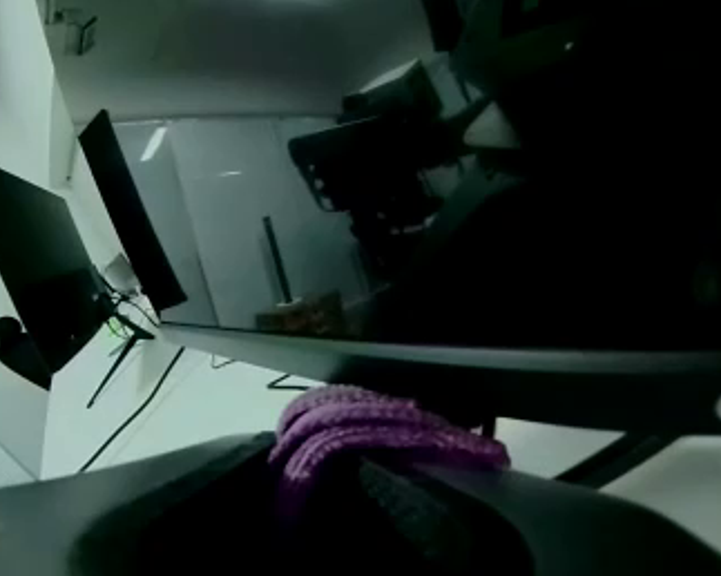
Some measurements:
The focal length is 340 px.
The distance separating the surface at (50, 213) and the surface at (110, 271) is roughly 144.3cm.
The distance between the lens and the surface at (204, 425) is 32.6cm.
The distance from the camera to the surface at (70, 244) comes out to 64.7cm.
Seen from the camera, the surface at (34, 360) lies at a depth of 124.0cm.
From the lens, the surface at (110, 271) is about 176.1cm away.
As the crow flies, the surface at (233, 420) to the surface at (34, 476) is 285.3cm.
